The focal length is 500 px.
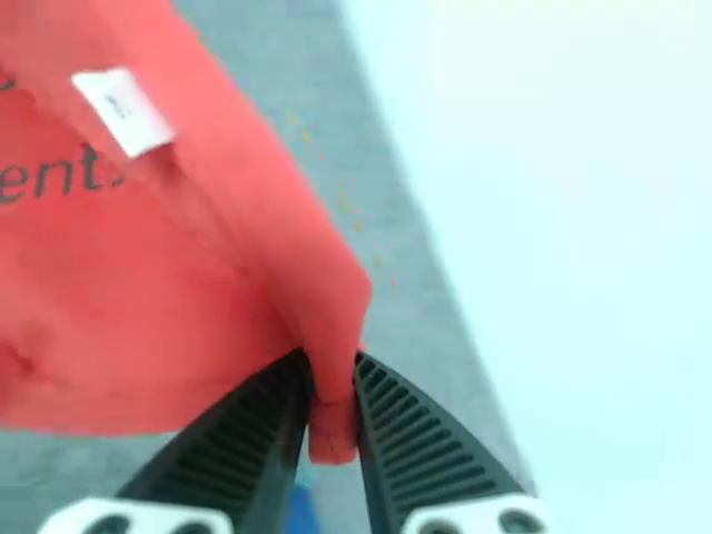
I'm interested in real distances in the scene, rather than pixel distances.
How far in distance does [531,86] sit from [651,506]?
0.47 metres

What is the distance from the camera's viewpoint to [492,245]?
47.8cm

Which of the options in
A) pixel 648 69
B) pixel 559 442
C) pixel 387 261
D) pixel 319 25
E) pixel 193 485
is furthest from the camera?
pixel 559 442

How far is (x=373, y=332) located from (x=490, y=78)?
23.4 centimetres

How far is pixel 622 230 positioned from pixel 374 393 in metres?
0.35

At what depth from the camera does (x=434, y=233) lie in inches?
20.27

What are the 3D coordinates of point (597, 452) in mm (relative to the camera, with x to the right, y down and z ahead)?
(250, 201, 546)

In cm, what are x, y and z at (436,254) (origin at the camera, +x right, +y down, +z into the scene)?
(7.2, -1.4, 52.0)

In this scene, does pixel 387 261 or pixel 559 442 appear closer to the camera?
pixel 387 261

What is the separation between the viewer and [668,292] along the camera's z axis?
0.40m

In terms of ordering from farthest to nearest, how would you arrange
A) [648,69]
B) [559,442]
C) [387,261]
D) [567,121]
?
[559,442] > [387,261] > [567,121] > [648,69]

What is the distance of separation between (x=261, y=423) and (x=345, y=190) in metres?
0.35

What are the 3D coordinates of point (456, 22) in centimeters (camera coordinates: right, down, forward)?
(6.9, -18.8, 38.6)

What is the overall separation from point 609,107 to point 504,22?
9.6cm

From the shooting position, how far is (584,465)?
0.57 meters

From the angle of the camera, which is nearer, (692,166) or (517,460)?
(692,166)

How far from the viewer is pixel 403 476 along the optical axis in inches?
3.40

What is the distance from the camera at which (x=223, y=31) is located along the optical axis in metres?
0.35

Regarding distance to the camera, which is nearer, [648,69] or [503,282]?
[648,69]

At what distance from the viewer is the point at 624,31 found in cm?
32.0

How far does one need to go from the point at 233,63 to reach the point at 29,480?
0.29 metres

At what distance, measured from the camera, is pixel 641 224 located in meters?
0.38

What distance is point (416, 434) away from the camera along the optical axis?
9.6cm
